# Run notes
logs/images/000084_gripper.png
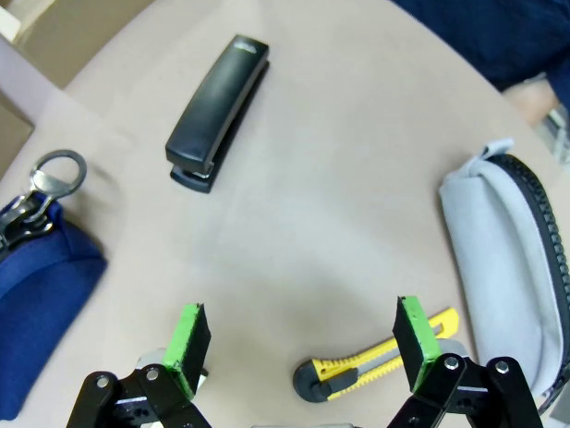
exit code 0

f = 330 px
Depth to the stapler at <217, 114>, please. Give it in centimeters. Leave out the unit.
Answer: 20.7
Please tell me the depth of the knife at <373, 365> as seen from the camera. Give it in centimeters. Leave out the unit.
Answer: 24.2
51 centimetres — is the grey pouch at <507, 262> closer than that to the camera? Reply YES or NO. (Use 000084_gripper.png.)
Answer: YES
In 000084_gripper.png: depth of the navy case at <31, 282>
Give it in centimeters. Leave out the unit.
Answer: 16.4
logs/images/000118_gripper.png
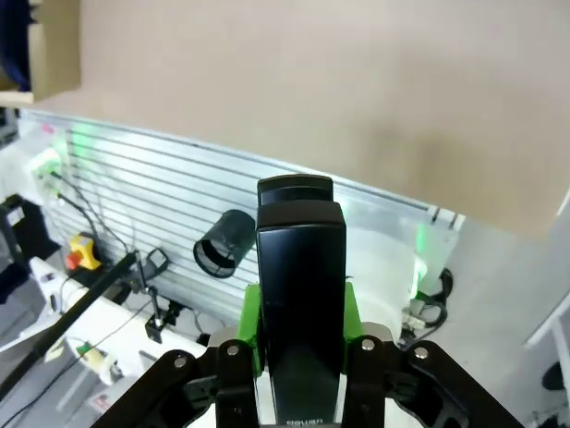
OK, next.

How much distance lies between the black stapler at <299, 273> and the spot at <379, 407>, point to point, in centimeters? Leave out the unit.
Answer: 4.7
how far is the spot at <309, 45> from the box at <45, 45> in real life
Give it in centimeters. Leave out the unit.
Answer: 32.8
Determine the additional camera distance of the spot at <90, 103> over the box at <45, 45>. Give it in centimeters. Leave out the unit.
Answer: 9.7
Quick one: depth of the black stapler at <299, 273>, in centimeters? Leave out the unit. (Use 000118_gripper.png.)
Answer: 10.4
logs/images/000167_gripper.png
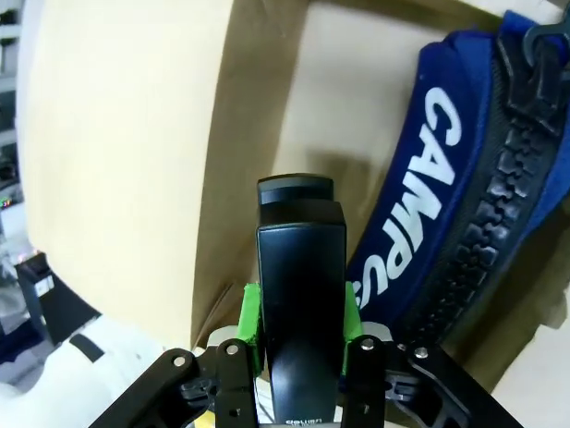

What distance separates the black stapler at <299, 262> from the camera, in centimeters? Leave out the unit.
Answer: 10.4
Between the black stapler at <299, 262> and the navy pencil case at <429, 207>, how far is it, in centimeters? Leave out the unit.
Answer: 7.8
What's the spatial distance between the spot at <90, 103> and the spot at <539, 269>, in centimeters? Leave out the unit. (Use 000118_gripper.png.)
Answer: 169.6
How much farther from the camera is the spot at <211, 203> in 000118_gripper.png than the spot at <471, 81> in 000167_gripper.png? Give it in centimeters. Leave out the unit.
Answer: 49.3
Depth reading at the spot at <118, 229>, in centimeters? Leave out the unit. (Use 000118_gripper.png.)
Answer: 74.2
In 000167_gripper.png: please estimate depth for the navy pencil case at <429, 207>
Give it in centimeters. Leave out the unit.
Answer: 14.7
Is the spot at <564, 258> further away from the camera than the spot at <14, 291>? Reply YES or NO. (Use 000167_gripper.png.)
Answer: NO
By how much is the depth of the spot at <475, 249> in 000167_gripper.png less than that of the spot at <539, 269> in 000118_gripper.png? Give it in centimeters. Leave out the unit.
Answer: 108.7
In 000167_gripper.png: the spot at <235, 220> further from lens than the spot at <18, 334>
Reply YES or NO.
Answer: NO
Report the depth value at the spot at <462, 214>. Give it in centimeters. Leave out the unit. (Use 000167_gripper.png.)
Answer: 12.4
